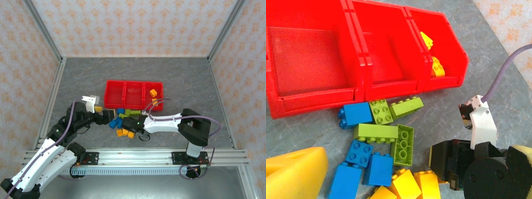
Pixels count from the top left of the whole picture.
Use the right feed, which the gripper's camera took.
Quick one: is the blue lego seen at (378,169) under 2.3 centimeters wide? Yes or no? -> no
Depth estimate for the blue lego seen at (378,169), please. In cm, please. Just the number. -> 26
